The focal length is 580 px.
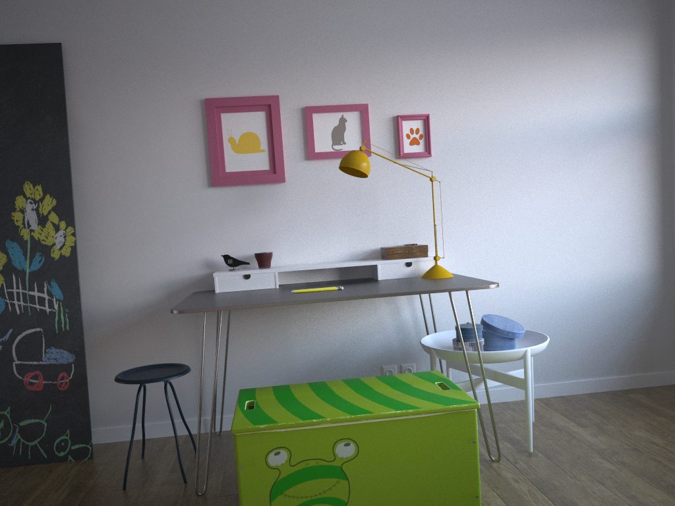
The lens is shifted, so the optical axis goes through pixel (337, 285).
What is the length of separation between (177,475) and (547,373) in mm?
2046

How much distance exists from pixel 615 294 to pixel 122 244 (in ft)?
8.83

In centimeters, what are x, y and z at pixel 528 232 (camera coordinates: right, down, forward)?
(105, -29, 320)

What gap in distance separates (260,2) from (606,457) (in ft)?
8.76

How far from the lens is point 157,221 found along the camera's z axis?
9.77 feet

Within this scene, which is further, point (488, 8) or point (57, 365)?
point (488, 8)

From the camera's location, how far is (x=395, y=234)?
3123mm

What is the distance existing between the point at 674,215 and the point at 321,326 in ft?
6.81

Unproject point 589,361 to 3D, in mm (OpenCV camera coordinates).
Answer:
(1429, 432, 3308)

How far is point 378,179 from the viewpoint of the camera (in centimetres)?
309

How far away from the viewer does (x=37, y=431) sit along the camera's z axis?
110 inches

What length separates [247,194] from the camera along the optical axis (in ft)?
9.90

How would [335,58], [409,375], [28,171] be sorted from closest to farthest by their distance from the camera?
1. [409,375]
2. [28,171]
3. [335,58]

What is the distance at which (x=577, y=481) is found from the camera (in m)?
2.22

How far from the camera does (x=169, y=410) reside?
2.51 metres

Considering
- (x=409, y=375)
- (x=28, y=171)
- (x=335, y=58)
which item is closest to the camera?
(x=409, y=375)

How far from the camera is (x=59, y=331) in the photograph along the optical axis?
2809mm

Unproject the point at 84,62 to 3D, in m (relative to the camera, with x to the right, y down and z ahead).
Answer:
(-1.25, -1.10, 2.88)

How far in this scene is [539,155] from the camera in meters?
3.17

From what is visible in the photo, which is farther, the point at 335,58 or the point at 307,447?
the point at 335,58

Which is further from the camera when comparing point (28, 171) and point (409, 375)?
point (28, 171)

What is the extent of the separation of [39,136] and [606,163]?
9.66 ft

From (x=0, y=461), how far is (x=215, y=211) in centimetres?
157
